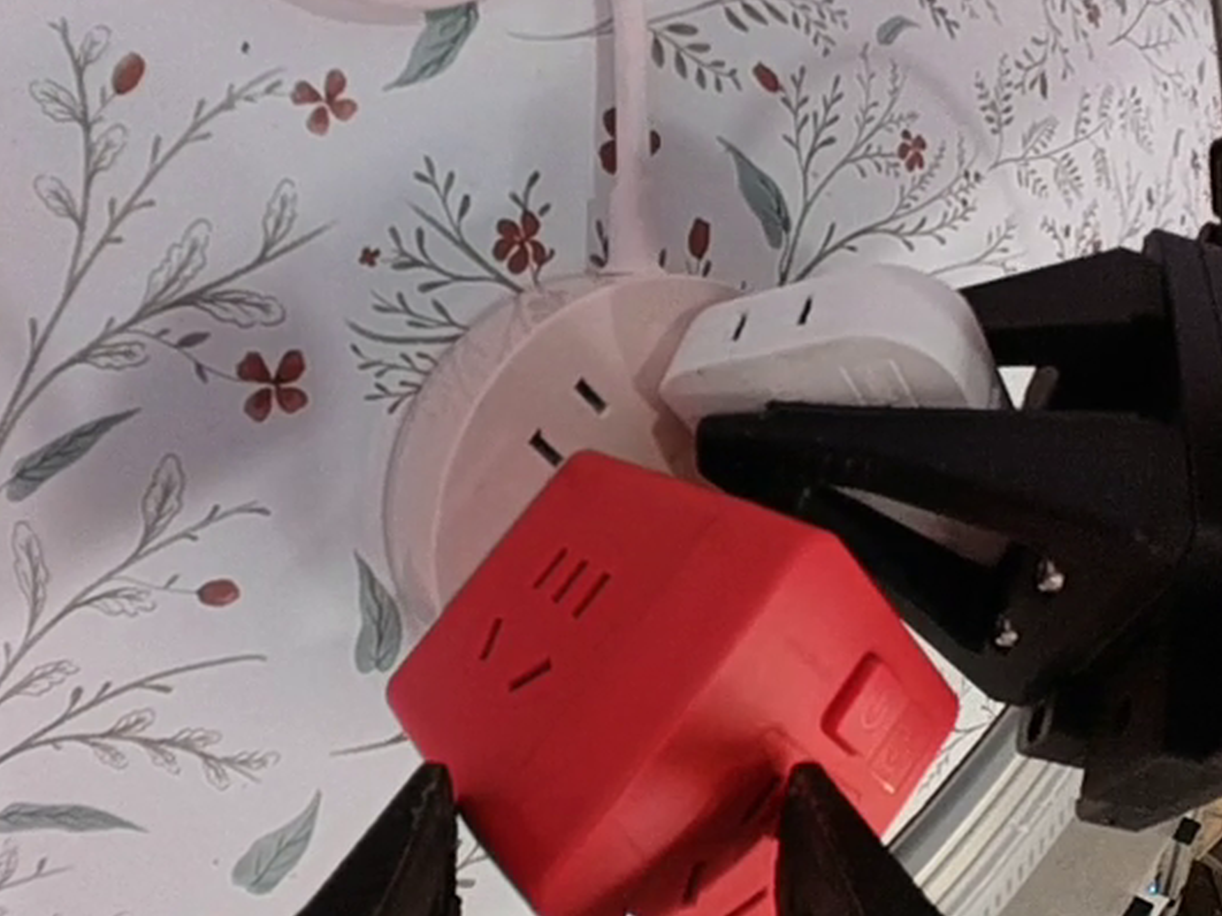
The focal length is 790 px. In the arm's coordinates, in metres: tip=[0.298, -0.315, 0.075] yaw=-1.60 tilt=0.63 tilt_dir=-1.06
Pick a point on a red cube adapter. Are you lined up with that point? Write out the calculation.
Red cube adapter: pixel (661, 640)
Going straight down, the gripper lands at: (619, 804)
Offset right in the image ≈ 0.006 m
Offset up in the image ≈ 0.023 m
Image right, in the arm's axes = (cos(yaw), sin(yaw)) = (cos(-1.60), sin(-1.60)) = (-0.029, -1.000)
Image up, in the arm's axes = (-sin(yaw), cos(yaw)) = (1.000, -0.029)
Move = offset right × image right + offset up × image up = 0.006 × (-0.029, -1.000) + 0.023 × (1.000, -0.029) = (0.023, -0.007) m
New position = tip + move = (0.298, -0.315) + (0.023, -0.007) = (0.321, -0.322) m
Distance to move = √(0.023² + (-0.007)²) = 0.024 m
Lined up (within 0.02 m)? 0.024 ≥ 0.02, so no
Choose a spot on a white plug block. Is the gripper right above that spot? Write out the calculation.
White plug block: pixel (555, 376)
Going straight down, the gripper lands at: (619, 804)
Offset right in the image ≈ 0.018 m (as if seen from straight overhead; perspective puts the point's pixel left of the landing spot)
Offset up in the image ≈ 0.051 m
Image right, in the arm's axes = (cos(yaw), sin(yaw)) = (cos(-1.60), sin(-1.60)) = (-0.029, -1.000)
Image up, in the arm's axes = (-sin(yaw), cos(yaw)) = (1.000, -0.029)
Move = offset right × image right + offset up × image up = 0.018 × (-0.029, -1.000) + 0.051 × (1.000, -0.029) = (0.050, -0.019) m
New position = tip + move = (0.298, -0.315) + (0.050, -0.019) = (0.348, -0.334) m
Distance to move = √(0.050² + (-0.019)²) = 0.053 m
Lined up (within 0.02 m)? 0.053 ≥ 0.02, so no
